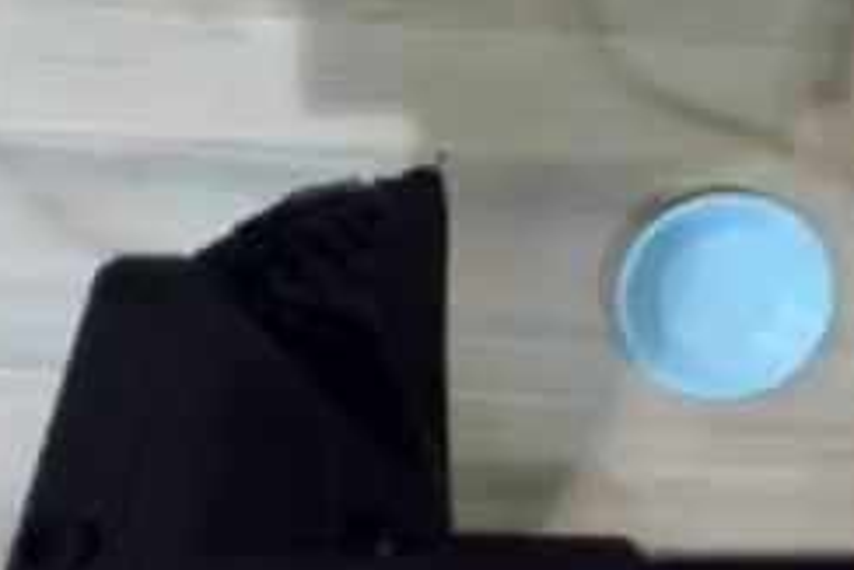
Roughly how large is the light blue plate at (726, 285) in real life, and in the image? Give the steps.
Physical size: about 8.0 cm
Edge pixels: (617, 295), (834, 295)
Size in the image = 834 - 617 = 217 px
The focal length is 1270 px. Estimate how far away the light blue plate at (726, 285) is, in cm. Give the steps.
Depth = focal length * physical size / size in the image = 1270 * 8.0 / 217 = 46.8 cm
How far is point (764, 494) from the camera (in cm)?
49.3
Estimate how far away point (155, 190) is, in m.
0.458
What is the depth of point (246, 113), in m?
0.453
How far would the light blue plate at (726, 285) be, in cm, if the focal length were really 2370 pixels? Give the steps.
Depth = focal length * physical size / size in the image = 2370 * 8.0 / 217 = 87.4 cm
